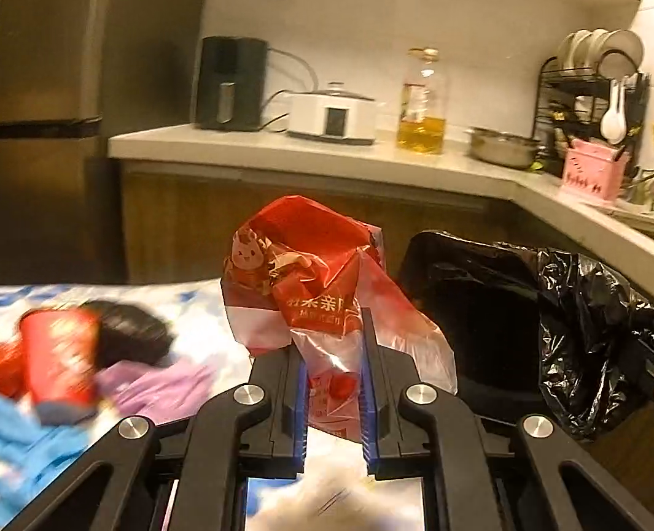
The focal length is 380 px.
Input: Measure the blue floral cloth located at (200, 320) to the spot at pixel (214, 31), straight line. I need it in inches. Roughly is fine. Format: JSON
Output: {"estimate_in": 46}
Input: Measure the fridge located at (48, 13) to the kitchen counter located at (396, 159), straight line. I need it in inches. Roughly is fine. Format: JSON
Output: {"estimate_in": 35}
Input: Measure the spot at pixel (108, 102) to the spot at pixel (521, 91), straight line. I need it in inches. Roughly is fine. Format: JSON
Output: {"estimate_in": 55}
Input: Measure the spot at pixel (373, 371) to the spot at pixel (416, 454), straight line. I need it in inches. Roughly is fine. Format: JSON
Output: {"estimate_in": 1}
